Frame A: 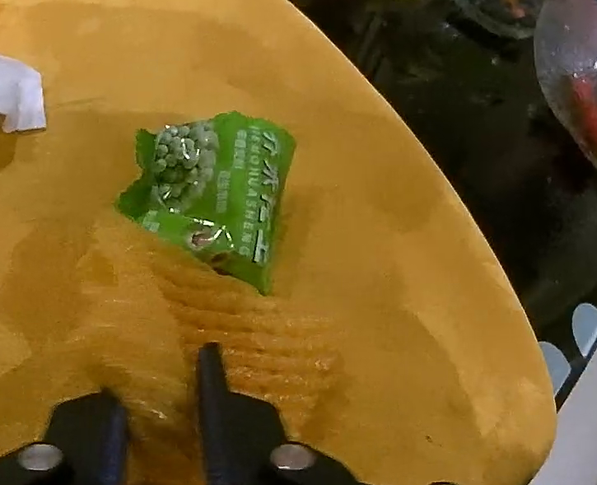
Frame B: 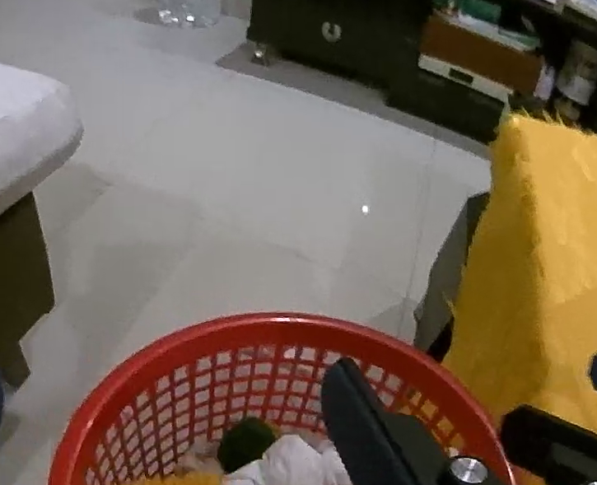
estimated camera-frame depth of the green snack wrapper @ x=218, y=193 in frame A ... 148 mm
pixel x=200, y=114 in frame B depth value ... 1207 mm
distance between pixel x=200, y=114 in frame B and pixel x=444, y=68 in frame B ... 722 mm
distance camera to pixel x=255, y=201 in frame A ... 150 mm
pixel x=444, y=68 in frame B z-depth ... 1384 mm
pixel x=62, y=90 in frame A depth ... 177 mm
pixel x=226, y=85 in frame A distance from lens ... 210 mm
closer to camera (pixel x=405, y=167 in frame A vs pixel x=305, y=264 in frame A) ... pixel x=305, y=264 in frame A
